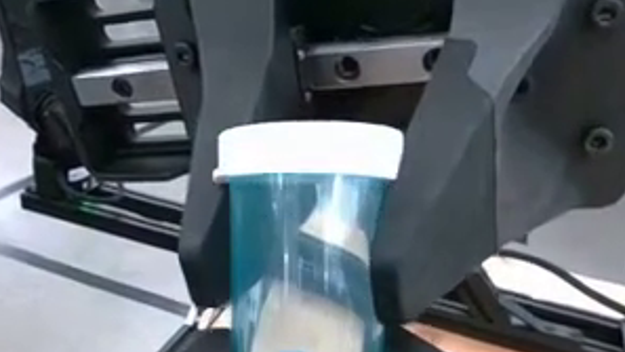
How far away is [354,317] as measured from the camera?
0.299ft

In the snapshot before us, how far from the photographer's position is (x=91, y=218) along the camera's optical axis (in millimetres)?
694

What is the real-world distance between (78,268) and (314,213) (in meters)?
2.268

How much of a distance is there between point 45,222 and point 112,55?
2.494 metres

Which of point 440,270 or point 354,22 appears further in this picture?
point 354,22

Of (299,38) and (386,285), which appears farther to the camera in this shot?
(299,38)

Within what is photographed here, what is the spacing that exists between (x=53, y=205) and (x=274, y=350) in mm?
668

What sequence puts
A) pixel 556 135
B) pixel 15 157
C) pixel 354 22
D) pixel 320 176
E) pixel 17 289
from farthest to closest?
pixel 15 157, pixel 17 289, pixel 354 22, pixel 556 135, pixel 320 176

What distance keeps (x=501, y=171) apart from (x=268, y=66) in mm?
45

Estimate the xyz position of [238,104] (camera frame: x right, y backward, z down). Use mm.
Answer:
(-13, -119, -12)

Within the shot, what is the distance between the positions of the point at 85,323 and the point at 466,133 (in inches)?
78.08

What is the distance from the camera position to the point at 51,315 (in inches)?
75.83

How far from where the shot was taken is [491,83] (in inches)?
4.16

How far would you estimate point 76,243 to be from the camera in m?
2.353

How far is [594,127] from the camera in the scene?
0.135 metres

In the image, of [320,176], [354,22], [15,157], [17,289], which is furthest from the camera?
[15,157]

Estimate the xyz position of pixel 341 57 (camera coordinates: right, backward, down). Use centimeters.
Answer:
(0.6, -15.7, -2.6)

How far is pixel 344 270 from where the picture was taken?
0.297 ft

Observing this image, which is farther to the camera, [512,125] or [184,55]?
[184,55]

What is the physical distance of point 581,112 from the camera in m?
0.134

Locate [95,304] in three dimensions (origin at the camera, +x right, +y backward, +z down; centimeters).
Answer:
(-66.9, -200.7, 39.5)

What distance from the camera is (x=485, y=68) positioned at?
0.354 feet

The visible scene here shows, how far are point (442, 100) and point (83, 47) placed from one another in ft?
0.380
